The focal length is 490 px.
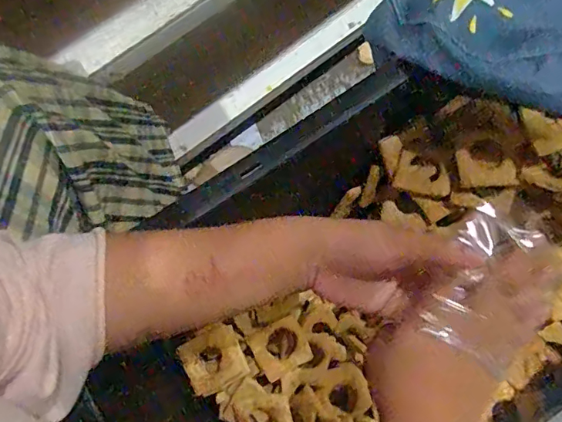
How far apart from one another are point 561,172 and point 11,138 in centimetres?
45.2

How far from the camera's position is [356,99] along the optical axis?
1.588 ft

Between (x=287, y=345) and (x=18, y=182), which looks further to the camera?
(x=287, y=345)

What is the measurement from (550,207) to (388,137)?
16.6cm

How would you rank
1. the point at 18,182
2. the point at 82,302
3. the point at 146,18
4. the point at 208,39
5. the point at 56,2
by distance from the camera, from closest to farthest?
the point at 82,302
the point at 18,182
the point at 56,2
the point at 146,18
the point at 208,39

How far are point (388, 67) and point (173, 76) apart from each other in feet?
0.77

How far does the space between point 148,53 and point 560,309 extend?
18.93 inches

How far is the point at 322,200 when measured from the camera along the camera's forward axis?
0.54 m

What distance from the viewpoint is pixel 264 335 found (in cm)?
53.9

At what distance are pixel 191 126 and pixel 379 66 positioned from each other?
0.32 metres

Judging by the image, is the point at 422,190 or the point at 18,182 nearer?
the point at 18,182

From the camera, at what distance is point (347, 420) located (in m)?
0.51

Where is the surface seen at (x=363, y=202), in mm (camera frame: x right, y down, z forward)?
(90, -9, 536)

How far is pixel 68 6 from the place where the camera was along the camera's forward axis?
1.453 feet

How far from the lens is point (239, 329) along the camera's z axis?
53.6 cm

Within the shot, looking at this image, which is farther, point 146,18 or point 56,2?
point 146,18

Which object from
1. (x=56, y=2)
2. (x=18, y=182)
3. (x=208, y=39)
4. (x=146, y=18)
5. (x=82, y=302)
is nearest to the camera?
(x=82, y=302)

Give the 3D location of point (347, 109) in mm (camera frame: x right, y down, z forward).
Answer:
(66, -101, 491)

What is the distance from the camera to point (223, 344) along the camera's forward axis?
528 millimetres

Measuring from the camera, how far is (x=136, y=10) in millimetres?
480

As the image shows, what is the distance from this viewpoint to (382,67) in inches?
18.16

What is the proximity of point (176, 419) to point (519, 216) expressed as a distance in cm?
39.2

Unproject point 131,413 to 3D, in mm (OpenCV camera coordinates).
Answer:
(-143, 193, 477)
